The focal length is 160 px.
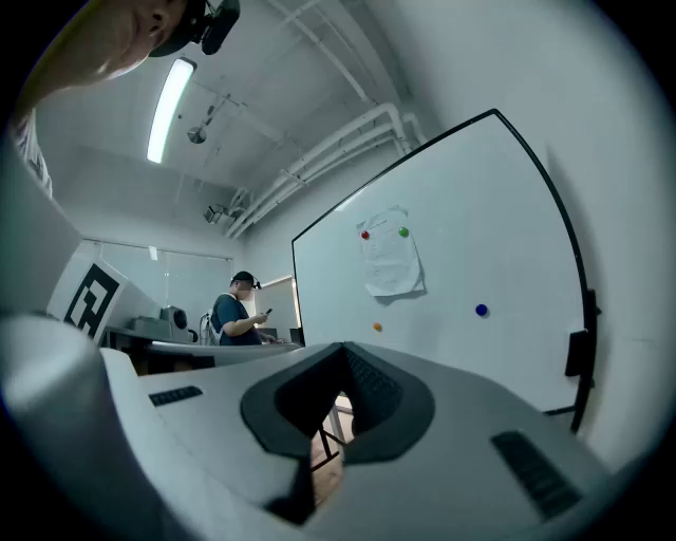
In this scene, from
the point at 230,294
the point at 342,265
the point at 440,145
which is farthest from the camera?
the point at 230,294

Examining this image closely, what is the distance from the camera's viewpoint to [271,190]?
187.9 cm

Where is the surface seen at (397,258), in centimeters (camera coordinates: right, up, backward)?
(18.7, 3.2, -50.8)

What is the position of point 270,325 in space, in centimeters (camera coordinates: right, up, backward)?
(-110.9, -92.2, -234.1)

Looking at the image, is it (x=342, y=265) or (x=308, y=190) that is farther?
(x=308, y=190)

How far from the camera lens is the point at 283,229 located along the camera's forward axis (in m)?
2.283

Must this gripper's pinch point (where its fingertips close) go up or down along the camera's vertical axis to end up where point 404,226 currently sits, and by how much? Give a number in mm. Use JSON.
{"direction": "up", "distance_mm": 189}

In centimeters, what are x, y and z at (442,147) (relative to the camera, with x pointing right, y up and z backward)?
(32.6, 38.9, -39.0)

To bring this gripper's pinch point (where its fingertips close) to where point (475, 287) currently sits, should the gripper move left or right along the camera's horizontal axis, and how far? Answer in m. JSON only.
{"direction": "right", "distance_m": 0.358}

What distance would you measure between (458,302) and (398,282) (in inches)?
7.48

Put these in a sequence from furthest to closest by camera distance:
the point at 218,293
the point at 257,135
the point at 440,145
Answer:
the point at 218,293, the point at 257,135, the point at 440,145

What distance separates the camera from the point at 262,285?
8.181 feet

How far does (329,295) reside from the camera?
75.0 cm

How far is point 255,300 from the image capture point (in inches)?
108.08

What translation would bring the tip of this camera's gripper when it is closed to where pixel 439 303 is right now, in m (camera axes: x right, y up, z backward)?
(0.290, -0.049, -0.302)

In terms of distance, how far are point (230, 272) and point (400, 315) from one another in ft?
10.023

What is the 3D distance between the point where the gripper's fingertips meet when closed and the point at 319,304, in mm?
712

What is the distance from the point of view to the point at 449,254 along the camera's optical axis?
394mm

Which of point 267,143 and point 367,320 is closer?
point 367,320

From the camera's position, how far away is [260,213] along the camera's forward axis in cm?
223.1

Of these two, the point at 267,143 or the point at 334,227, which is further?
the point at 267,143

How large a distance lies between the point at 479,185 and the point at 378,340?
59.0 cm

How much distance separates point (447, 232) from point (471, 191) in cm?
13.8

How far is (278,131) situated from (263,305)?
8.770ft

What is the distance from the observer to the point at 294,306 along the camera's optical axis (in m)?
1.989

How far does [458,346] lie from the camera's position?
0.356m

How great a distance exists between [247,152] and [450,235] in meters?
2.876
